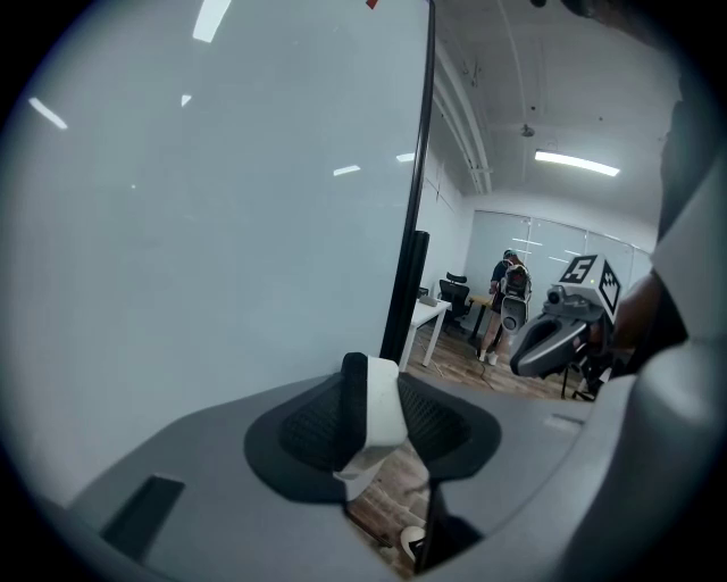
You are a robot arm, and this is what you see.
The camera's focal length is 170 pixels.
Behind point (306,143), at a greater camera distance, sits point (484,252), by 274.3 centimeters.
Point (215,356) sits 6.9 centimeters from the camera.
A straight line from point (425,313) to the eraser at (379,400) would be 125.7 centimeters long.
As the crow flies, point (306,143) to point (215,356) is 12.4 centimeters.
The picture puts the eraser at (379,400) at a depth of 9.1 centimeters.
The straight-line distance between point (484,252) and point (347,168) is 358.7 centimeters.
